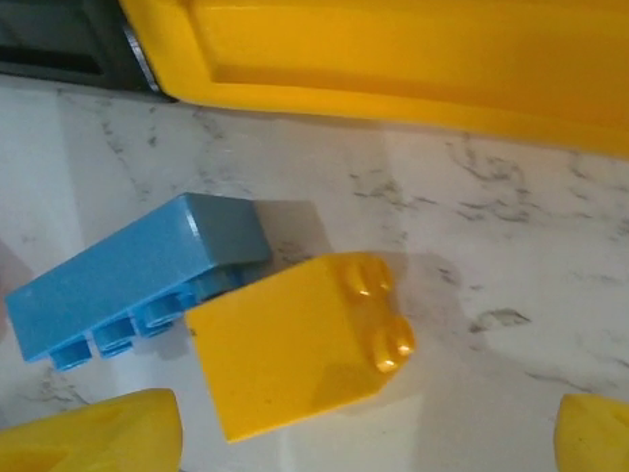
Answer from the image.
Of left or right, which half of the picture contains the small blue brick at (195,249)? left
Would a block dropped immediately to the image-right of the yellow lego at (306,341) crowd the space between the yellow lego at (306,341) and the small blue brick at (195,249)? no
